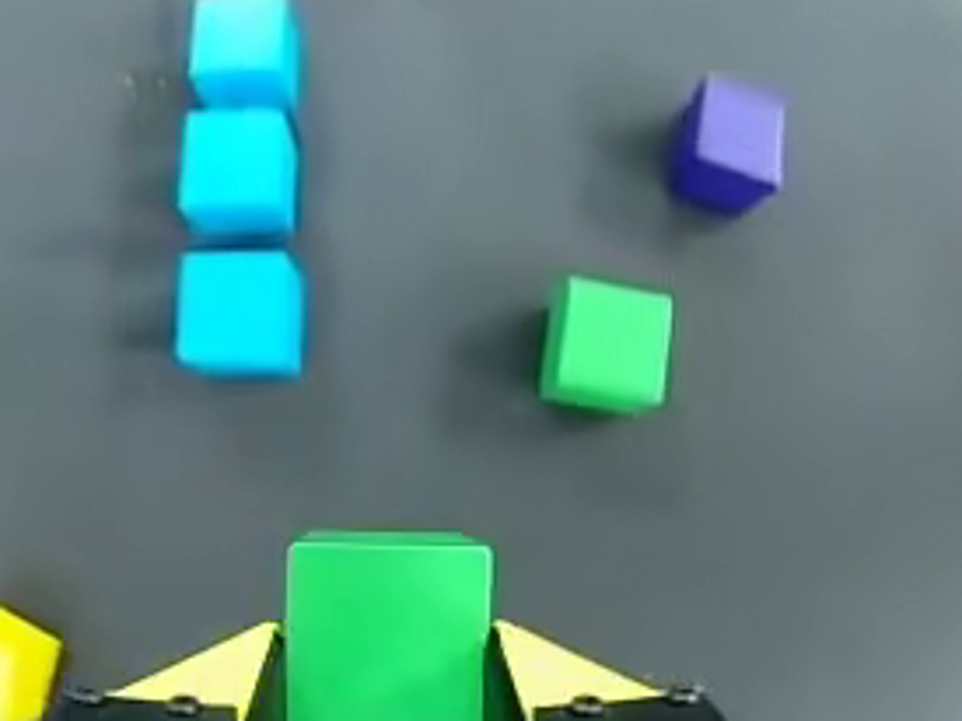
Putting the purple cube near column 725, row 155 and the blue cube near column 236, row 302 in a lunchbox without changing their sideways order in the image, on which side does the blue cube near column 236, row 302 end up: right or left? Left.
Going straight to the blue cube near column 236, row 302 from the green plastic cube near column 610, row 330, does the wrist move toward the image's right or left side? Left.
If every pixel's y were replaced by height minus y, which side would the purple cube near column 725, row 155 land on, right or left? Right.
